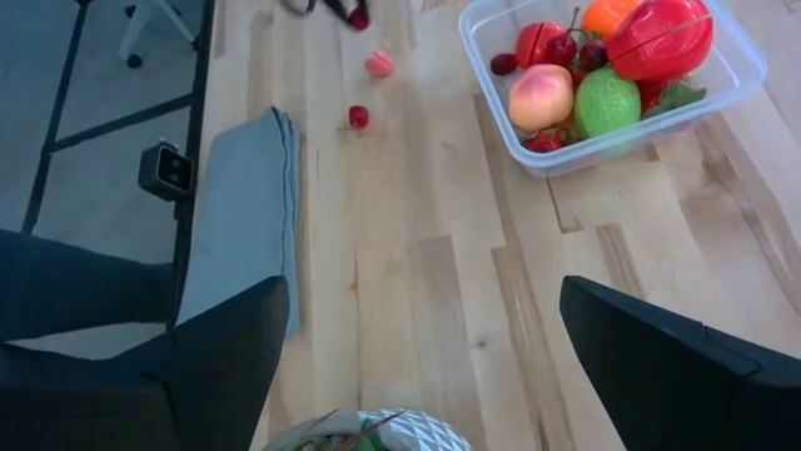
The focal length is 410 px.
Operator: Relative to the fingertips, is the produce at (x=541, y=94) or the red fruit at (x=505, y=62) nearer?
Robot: It's the produce that's closer.
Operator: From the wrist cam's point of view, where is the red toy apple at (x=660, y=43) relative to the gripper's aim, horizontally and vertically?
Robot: 16.4 centimetres right and 7.4 centimetres up, roughly.
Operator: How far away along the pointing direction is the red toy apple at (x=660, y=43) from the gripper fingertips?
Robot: 20.1 centimetres from the fingertips.
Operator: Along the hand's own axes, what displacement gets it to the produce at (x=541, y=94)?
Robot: Move the gripper 10.1 centimetres right, 3.9 centimetres up and 24.3 centimetres forward.
